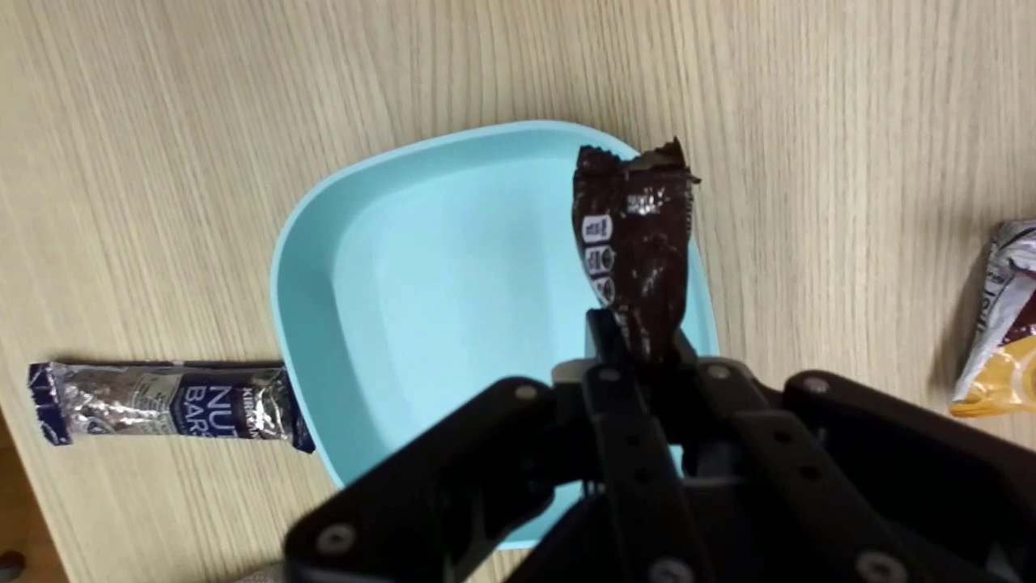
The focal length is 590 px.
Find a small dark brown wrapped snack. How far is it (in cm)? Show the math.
Pixel: (635, 236)
Edges: (577, 245), (688, 256)
Size in the image = sqrt((688 - 577)**2 + (256 - 245)**2) = 112 px
Real size ~ 2.6 cm
Depth = focal length * real size / size in the image = 590 * 2.6 / 112 = 13.7 cm
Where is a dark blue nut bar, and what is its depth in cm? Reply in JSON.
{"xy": [171, 401], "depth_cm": 30.2}
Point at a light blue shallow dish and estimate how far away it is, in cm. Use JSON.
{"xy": [437, 284], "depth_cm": 28.7}
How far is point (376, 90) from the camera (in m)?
0.270
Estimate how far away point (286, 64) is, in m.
0.273
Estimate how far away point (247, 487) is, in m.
0.334
